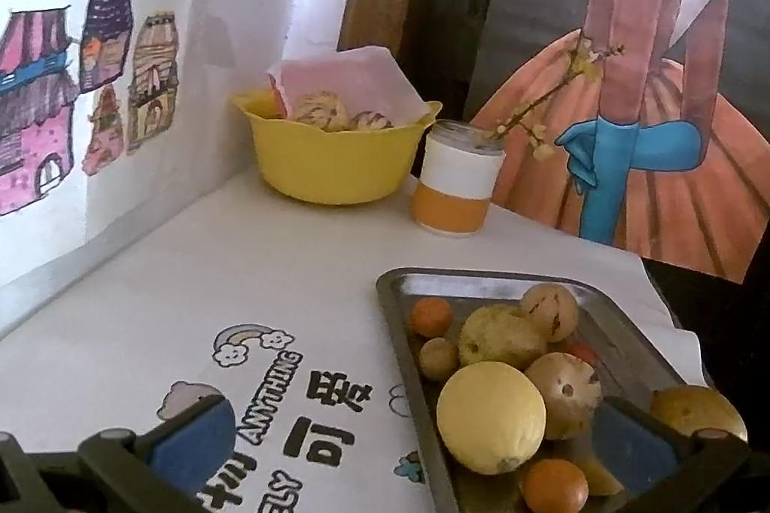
As the camera sees it, getting the lemon at column 490, row 410 to the small orange fruit at column 431, row 315 takes a move of 2 centimeters to the left, 4 centimeters up and 12 centimeters forward.
The translation of the lemon at column 490, row 410 that puts it where the tray at column 482, row 512 is, in camera coordinates, is 0 centimeters to the left, 5 centimeters down and 1 centimeter back.
